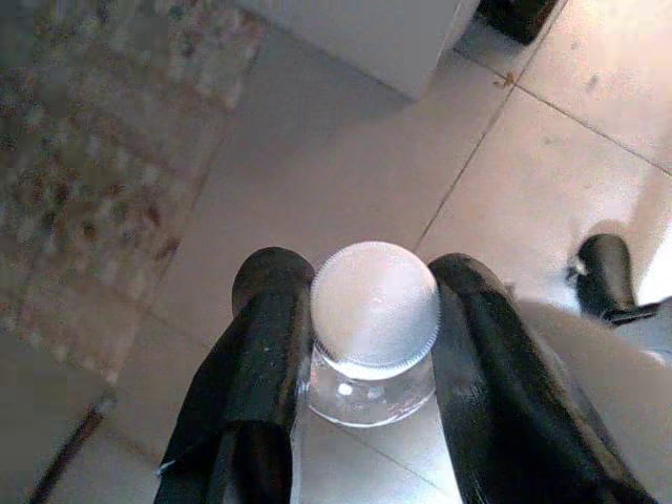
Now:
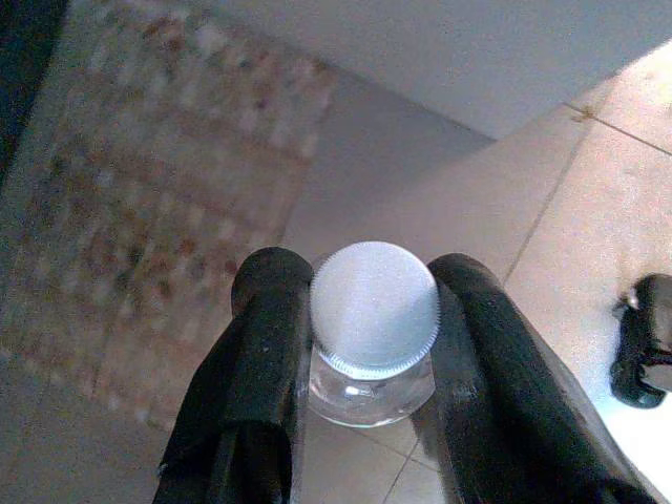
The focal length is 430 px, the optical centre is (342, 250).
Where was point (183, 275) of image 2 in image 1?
[106, 218]
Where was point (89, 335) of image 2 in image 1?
[14, 272]
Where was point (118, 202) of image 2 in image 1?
[46, 142]
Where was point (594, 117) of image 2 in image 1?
[515, 83]
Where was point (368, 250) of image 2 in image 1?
moved
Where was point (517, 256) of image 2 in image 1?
[431, 219]
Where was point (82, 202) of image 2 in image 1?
[12, 139]
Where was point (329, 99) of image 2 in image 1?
[255, 50]
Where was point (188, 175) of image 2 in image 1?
[116, 119]
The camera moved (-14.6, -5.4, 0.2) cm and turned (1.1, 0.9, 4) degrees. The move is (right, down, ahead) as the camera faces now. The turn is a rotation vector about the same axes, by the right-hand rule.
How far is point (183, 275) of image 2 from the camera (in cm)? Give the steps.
Same point in image 1: (106, 218)
Lens distortion: small
With the camera's turn undone = (106, 218) rotated by (-1.1, -0.9, -4) degrees = (96, 243)
Shift in x = 96 − 183 = -87 px
Pixels from centre = 96 − 342 = -246 px
Depth = (focal length × move right − pixels from centre × move ahead) ÷ shift = (430 × (-14.6) − (-246) × 0.2) ÷ (-87) = (-6278 − (-49.2)) ÷ (-87) = -6228.8 ÷ (-87) = 71.6 cm
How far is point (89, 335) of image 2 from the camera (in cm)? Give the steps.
Same point in image 1: (14, 272)
Lens distortion: small
With the camera's turn undone = (14, 272) rotated by (-1.1, -0.9, -4) degrees = (5, 304)
Shift in x = 5 − 89 = -84 px
Pixels from centre = 5 − 342 = -337 px
Depth = (focal length × move right − pixels from centre × move ahead) ÷ shift = (430 × (-14.6) − (-337) × 0.2) ÷ (-84) = (-6278 − (-67.4)) ÷ (-84) = -6210.6 ÷ (-84) = 73.9 cm
